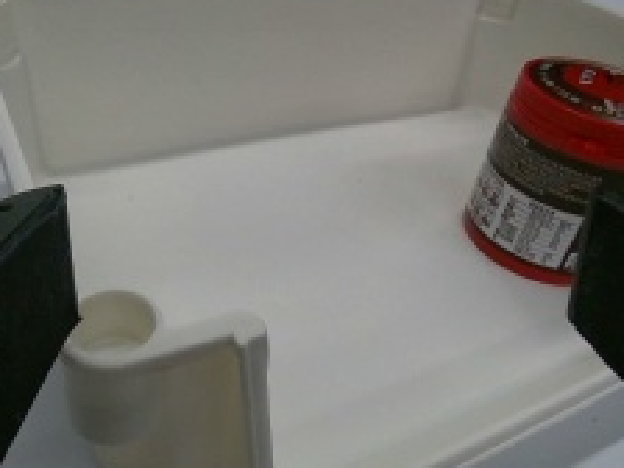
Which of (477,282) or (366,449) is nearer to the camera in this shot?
(366,449)

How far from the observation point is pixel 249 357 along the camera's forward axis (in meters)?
0.109

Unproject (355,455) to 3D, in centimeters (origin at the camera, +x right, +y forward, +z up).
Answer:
(1.2, 18.6, -6.7)

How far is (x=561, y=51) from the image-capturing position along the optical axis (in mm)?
329

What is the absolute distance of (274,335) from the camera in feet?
0.712

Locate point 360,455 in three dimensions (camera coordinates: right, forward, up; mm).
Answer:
(14, 186, -67)

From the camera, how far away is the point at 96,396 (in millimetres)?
101

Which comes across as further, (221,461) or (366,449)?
(366,449)

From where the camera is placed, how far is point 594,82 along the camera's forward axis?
23.4cm

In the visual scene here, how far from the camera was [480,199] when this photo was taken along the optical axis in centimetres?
26.6

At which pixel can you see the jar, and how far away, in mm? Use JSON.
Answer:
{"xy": [572, 168], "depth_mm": 227}

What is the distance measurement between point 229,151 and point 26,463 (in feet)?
0.587

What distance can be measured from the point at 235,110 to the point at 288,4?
5.8 cm

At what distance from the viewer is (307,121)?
32.8cm

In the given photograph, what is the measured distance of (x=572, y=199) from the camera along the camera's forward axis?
0.767 ft

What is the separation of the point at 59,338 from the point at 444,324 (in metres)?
0.169

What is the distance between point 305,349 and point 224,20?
158mm
